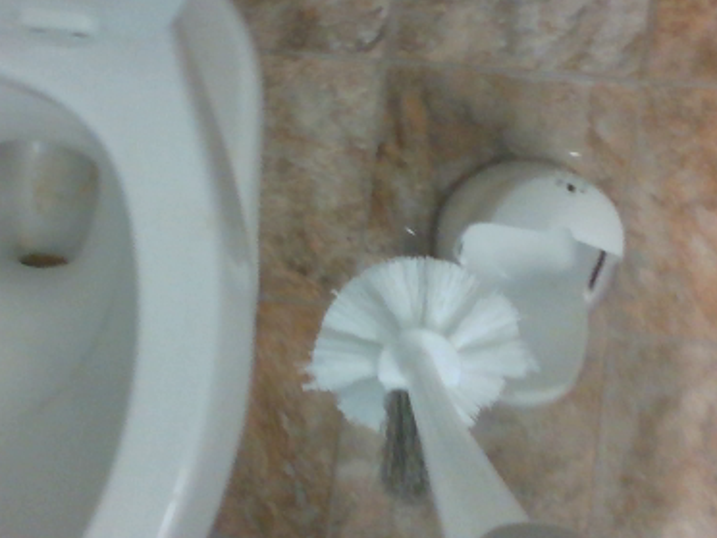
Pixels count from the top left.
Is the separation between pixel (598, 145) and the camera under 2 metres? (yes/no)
Yes.

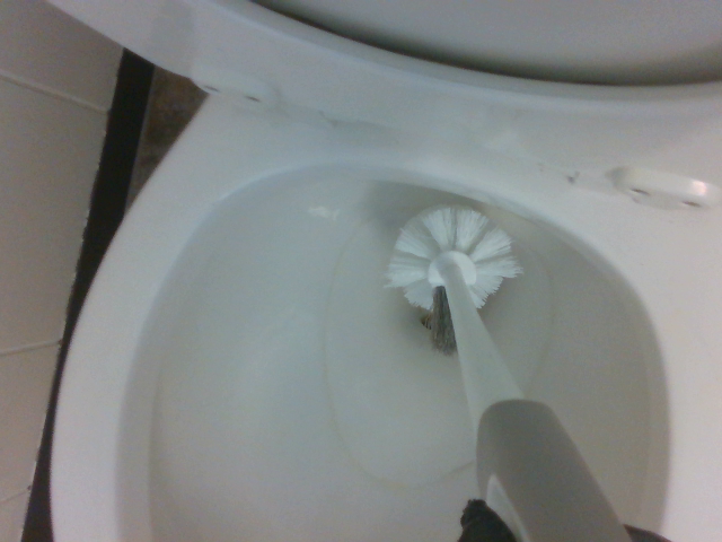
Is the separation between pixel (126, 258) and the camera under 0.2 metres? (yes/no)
No.

